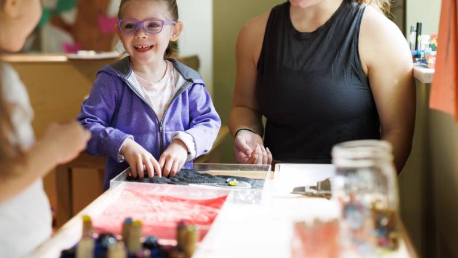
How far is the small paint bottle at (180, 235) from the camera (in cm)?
105.5
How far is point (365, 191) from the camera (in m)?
0.964
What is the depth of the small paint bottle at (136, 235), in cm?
104.0
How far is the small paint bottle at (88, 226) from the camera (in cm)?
111.6
